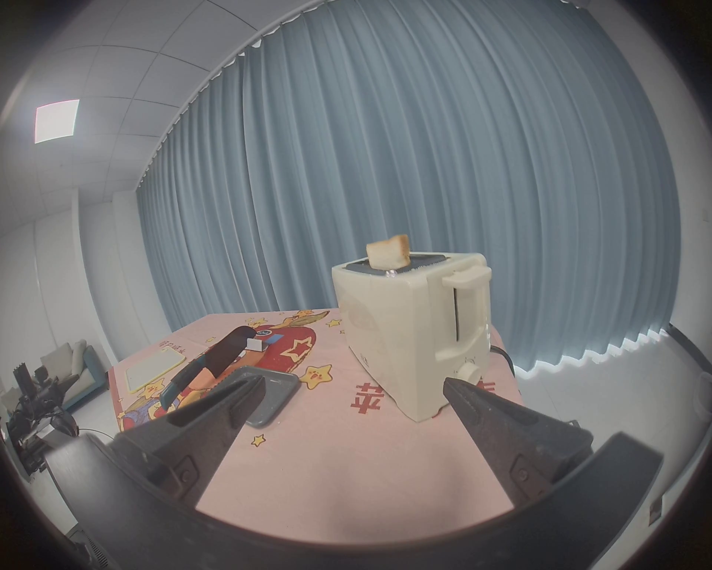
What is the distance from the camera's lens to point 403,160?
2.706 ft

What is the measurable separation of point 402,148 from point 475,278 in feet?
3.078

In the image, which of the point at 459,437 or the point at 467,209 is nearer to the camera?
the point at 459,437

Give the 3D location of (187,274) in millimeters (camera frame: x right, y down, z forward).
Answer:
(-1888, -111, 1731)

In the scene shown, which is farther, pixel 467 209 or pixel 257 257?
pixel 257 257

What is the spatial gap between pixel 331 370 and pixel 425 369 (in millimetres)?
184

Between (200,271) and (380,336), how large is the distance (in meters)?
2.130

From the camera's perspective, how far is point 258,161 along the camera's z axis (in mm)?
1040

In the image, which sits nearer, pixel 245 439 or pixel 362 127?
pixel 245 439

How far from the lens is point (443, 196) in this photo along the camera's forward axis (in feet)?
2.702

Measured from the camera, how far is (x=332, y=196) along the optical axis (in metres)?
0.983

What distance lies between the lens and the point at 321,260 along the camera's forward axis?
3.658 feet

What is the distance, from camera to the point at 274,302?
1.325 metres

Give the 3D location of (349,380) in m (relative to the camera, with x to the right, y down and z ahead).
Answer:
(-0.010, 0.144, 0.270)

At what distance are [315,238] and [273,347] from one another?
2.585 ft

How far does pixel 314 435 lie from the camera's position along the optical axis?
18.7 cm

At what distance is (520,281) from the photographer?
0.812 meters
